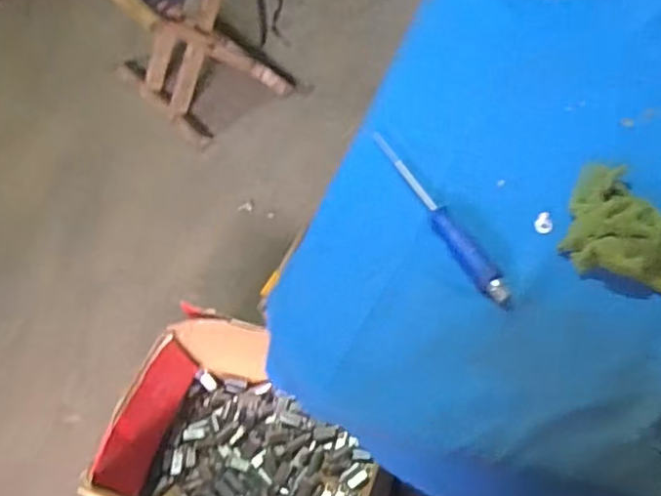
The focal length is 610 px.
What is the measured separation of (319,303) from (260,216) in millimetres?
904

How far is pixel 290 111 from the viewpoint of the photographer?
151.3 centimetres

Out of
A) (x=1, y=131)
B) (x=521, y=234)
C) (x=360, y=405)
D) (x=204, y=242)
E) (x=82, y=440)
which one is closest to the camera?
(x=360, y=405)

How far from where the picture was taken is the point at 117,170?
145.3 cm

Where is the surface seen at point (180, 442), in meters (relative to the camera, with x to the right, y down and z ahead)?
(-0.238, 0.324, 1.025)

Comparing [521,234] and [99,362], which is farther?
[99,362]

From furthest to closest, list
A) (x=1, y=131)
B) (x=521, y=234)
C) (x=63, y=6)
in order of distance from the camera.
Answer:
(x=63, y=6)
(x=1, y=131)
(x=521, y=234)

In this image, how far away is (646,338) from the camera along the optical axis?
39.7 cm

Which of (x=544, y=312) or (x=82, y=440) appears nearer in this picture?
(x=544, y=312)

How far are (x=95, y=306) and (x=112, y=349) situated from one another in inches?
3.45

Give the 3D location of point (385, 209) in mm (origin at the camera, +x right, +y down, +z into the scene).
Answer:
(45, -28, 482)

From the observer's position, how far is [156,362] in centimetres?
95.7

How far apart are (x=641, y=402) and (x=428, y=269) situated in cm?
17.7

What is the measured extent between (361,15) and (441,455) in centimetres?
161.2

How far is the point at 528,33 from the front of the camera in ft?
1.93

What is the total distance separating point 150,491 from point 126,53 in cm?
108.4

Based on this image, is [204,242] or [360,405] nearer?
[360,405]

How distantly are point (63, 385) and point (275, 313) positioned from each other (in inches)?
33.19

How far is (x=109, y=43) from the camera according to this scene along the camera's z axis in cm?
164.2

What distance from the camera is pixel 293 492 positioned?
95.8 centimetres

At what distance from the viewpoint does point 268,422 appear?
1.02 m

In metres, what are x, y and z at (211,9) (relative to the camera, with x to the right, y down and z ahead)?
(-0.233, -0.491, 1.415)

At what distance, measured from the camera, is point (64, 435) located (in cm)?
111.6
